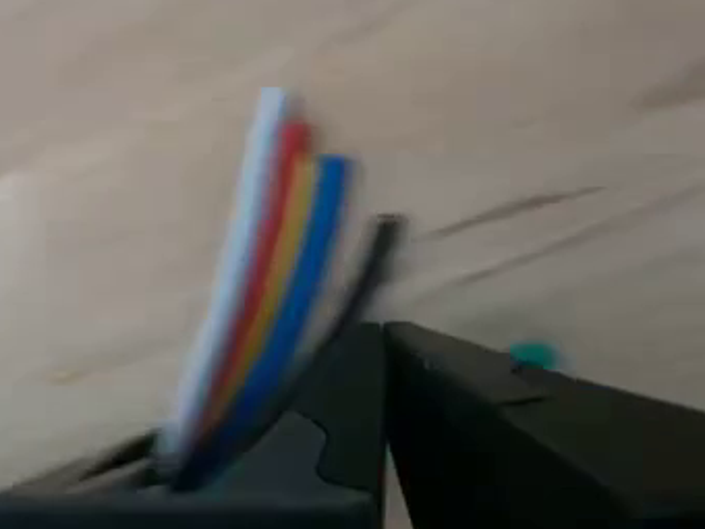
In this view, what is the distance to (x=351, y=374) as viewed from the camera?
85 millimetres

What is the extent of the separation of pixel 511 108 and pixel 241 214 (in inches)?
2.27

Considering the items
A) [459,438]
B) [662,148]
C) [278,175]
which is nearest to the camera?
[459,438]

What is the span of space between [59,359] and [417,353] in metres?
0.108

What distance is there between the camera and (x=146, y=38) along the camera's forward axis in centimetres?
14.4

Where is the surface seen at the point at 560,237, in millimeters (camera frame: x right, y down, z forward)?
(36, -5, 120)

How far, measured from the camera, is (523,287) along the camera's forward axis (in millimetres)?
123

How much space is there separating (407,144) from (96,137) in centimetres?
7.3

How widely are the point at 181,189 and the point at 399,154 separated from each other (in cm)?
4.9

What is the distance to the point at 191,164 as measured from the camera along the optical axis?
0.143 meters

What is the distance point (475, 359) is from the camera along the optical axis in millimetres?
85

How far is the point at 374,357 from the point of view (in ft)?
0.300

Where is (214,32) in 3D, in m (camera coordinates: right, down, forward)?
(-0.029, -0.049, 0.138)

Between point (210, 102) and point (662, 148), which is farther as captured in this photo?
point (210, 102)

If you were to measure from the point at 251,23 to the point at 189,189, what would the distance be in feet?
0.122

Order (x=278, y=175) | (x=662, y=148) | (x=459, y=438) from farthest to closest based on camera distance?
(x=278, y=175), (x=662, y=148), (x=459, y=438)

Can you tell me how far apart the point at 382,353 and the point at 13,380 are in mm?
117

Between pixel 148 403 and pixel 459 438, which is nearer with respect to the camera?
pixel 459 438

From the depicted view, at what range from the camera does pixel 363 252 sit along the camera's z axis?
13.3 centimetres

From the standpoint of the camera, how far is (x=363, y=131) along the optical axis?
0.130 m

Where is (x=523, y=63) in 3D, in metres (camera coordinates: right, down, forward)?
(0.030, -0.036, 0.119)

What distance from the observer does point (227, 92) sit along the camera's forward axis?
13.9 centimetres

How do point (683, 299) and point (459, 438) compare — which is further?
point (683, 299)
